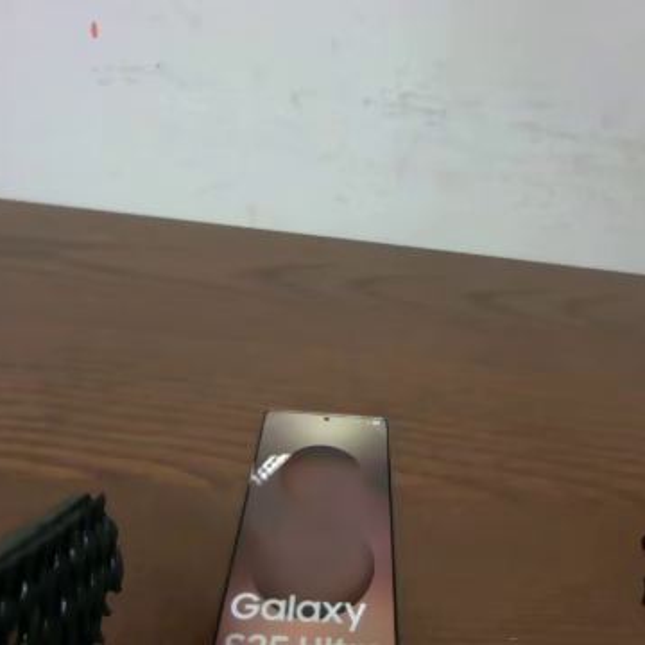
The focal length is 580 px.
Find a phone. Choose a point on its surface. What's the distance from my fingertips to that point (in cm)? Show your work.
Where the fingertips would meet: pixel (388, 529), depth ≈ 9.5 cm
Phone: pixel (310, 581), depth ≈ 27.2 cm
Forward = object depth - fingertip depth = 27.2 - 9.5 = 17.7 cm
Right of the fingertips ≈ -3.8 cm
Down from the fingertips ≈ 8.7 cm
Distance = sqrt(forward^2 + right^2 + down^2) = sqrt(17.7^2 + (-3.8)^2 + 8.7^2) = 20.1 cm
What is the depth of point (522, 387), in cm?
43.7
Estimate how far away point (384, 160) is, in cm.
58.2
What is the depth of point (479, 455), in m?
0.36
